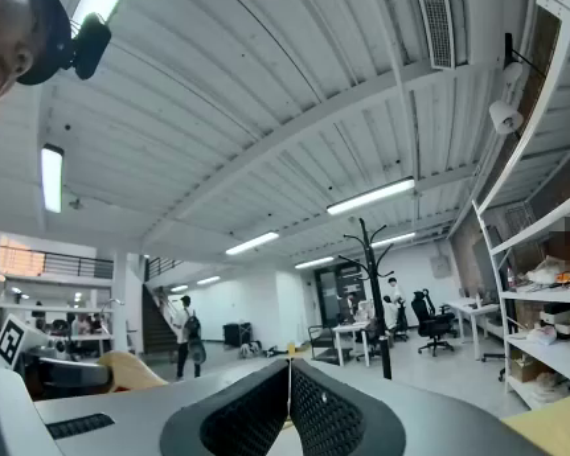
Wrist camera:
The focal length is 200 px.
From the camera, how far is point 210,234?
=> 3.89 m
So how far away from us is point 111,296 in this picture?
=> 2.88 m
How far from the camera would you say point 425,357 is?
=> 2.61 m
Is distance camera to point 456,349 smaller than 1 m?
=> no
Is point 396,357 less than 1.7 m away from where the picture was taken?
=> no
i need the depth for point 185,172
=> 2.32 m
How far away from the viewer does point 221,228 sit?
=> 3.86 m
